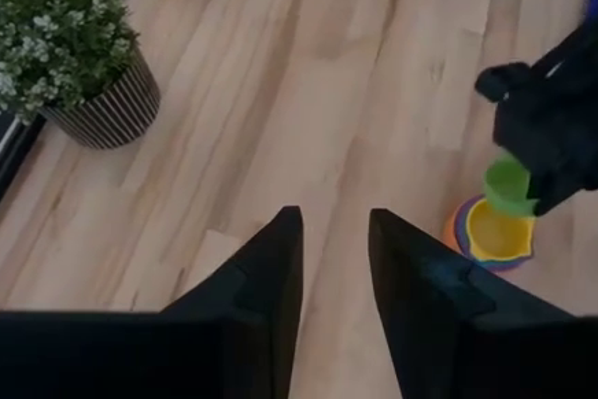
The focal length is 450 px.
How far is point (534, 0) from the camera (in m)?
0.652
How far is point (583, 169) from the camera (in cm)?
30.3
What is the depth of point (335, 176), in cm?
54.4
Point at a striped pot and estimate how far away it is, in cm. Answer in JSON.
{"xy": [113, 118], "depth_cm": 49.5}
